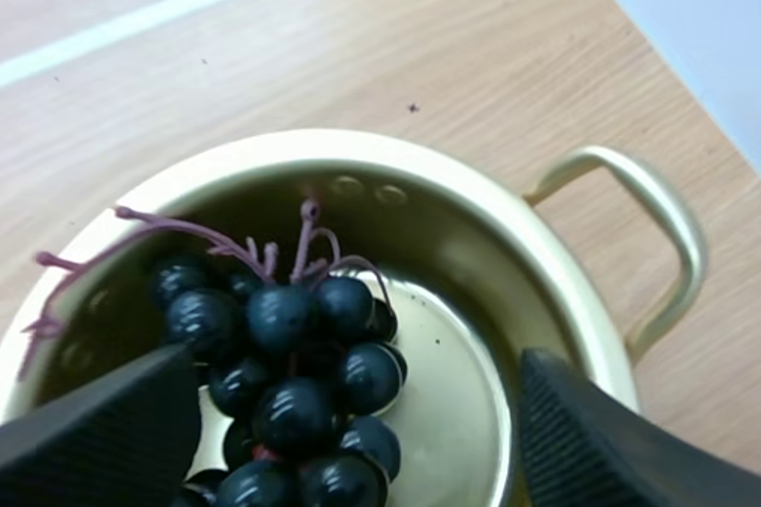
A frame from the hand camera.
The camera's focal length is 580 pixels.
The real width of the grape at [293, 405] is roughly 2.1 centimetres.
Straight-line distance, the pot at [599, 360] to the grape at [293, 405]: 7.9 centimetres.
